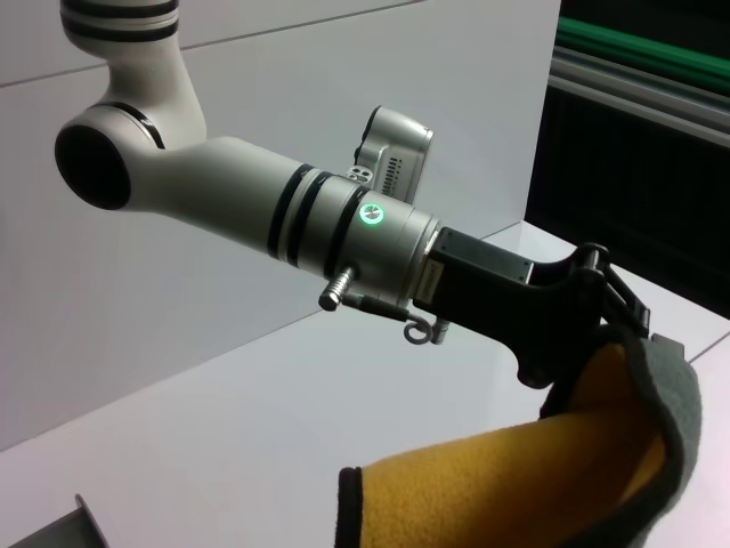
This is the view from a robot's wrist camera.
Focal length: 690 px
[request] Which sits closer to the camera, the spot at x=580, y=58 or the spot at x=286, y=80, in this frame? Reply in plain English.
[reply] The spot at x=286, y=80 is closer to the camera.
[request] What's the z-distance of the spot at x=444, y=288 from the camera (centimetres)? A rough figure will do. Reply in plain English.
[reply] That's 32 cm.
[request] Would you say the spot at x=51, y=422 sits under 50 cm away from the camera? (Y/N)
[reply] N
[request] whats closer to the camera the spot at x=167, y=174 or the spot at x=610, y=27
Reply in plain English.
[reply] It looks like the spot at x=167, y=174 is nearer.
[request] Distance of the spot at x=608, y=75 from the lens (centimetres)? A rough figure will do. Reply in plain English.
[reply] Its depth is about 230 cm.
[request] How far is the spot at x=51, y=422 located from the spot at x=610, y=27 (centimetres)? A rough figure will do. Reply in plain English.
[reply] About 225 cm apart.
[request] If you measured straight from the spot at x=580, y=58 to the spot at x=444, y=288 with a ruler, what would you get (centimetres)? A rough figure will do. Reply in plain English.
[reply] Approximately 234 cm.
